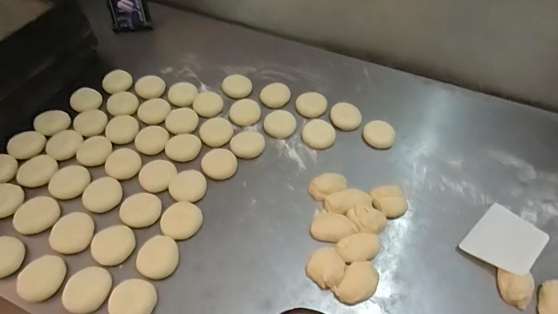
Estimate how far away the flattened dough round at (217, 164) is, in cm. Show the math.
Endpoints: (200, 164), (237, 164)
True size: about 7.1 cm
Size in pixels = 237 - 200 = 37 px
Focal length: about 350 px
Distance from the camera = focal length * true size / size in pixels = 350 * 7.1 / 37 = 67.2 cm
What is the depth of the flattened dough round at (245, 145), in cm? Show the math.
Endpoints: (229, 145), (265, 145)
True size: about 7.2 cm
Size in pixels = 265 - 229 = 36 px
Distance from the camera = focal length * true size / size in pixels = 350 * 7.2 / 36 = 70.0 cm
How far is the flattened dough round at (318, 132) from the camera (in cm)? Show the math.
Endpoints: (301, 134), (335, 134)
True size: about 7.1 cm
Size in pixels = 335 - 301 = 34 px
Distance from the camera = focal length * true size / size in pixels = 350 * 7.1 / 34 = 73.1 cm
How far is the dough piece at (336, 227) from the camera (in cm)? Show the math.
Endpoints: (311, 223), (358, 232)
True size: about 8.0 cm
Size in pixels = sqrt((358 - 311)^2 + (232 - 223)^2) = 48 px
Distance from the camera = focal length * true size / size in pixels = 350 * 8.0 / 48 = 58.3 cm
